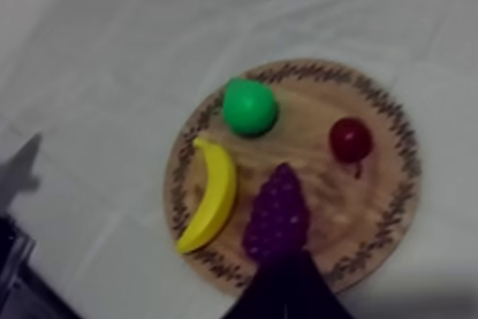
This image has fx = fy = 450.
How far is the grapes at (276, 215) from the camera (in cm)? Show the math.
Real size ≈ 5.9 cm
Endpoints: (252, 209), (307, 224)
Apparent size = sqrt((307 - 252)^2 + (224 - 209)^2) = 57 px
Depth = focal length * real size / apparent size = 450 * 5.9 / 57 = 46.6 cm
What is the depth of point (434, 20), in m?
0.564
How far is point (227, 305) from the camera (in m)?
0.471
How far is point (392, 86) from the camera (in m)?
0.536
